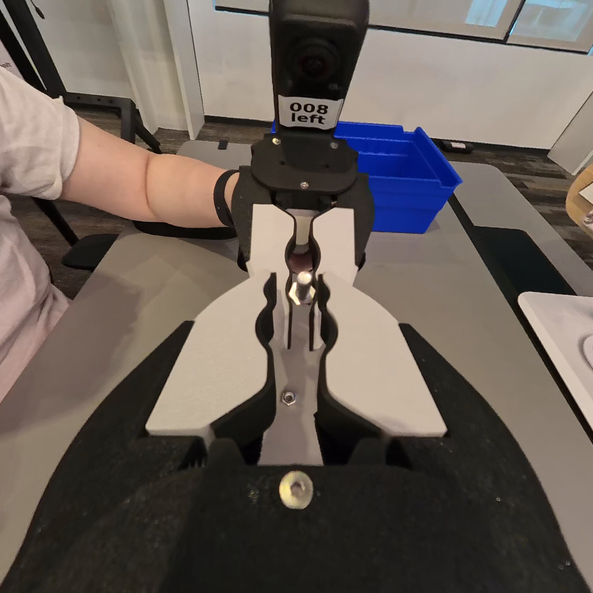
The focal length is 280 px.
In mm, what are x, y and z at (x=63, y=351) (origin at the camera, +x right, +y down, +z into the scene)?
(-251, 60, 304)

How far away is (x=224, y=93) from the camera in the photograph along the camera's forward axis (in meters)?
2.44

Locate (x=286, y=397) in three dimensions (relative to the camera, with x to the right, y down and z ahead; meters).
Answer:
(-0.009, 0.104, 0.286)

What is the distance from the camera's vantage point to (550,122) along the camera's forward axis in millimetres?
2553

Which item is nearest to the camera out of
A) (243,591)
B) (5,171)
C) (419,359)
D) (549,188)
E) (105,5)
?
(243,591)

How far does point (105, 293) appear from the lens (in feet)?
1.18

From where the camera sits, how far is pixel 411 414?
0.07 m

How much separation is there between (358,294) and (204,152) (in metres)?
0.65

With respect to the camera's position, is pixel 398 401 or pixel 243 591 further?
pixel 398 401

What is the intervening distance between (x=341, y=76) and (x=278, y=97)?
0.04 metres

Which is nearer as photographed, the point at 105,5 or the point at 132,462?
the point at 132,462

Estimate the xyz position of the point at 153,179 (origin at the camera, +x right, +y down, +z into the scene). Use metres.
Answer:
(-0.187, -0.154, 0.368)

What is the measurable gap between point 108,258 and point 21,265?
9.2cm

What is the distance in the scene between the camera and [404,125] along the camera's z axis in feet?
8.49

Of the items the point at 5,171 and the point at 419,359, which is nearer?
the point at 419,359

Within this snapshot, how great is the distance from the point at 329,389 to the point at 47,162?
40.0 cm

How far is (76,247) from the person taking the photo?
57.6cm

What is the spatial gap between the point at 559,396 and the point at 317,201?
348mm

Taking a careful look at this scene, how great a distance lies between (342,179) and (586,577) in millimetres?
352

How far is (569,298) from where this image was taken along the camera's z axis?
40.1cm

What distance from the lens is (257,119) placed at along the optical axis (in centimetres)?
258.3

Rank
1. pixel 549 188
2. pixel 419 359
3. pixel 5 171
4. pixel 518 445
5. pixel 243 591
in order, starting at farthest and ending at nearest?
1. pixel 549 188
2. pixel 5 171
3. pixel 419 359
4. pixel 518 445
5. pixel 243 591

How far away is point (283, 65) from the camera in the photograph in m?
0.14
